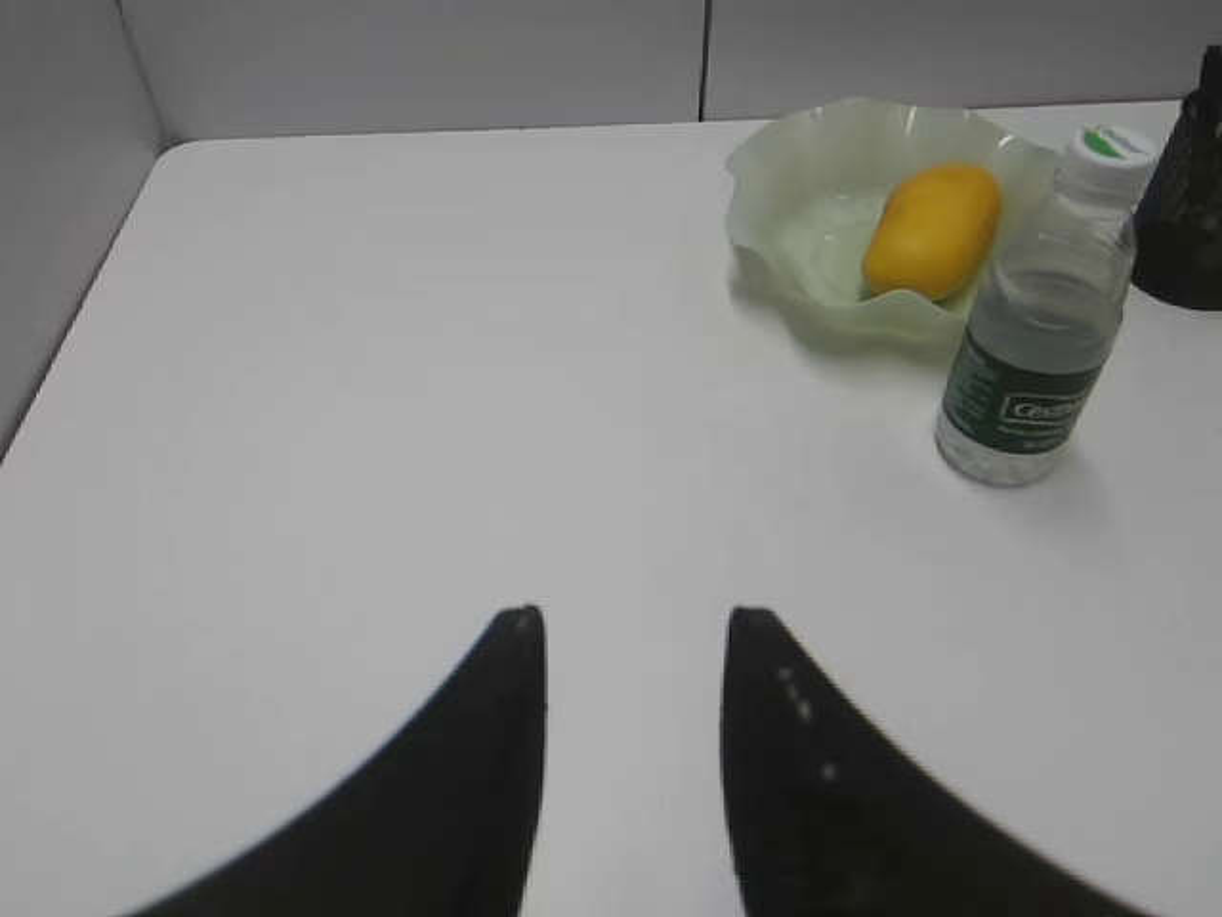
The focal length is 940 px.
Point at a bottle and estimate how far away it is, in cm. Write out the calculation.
Location: (1032, 344)
Edges: (983, 482), (1118, 126)
Apparent span = sqrt((1118 - 983)^2 + (482 - 126)^2) = 381 px
Actual span ≈ 17.0 cm
Depth = focal length * actual span / apparent span = 940 * 17.0 / 381 = 41.9 cm
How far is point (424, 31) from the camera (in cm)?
64.7
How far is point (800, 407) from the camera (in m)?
0.497
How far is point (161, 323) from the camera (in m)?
0.548
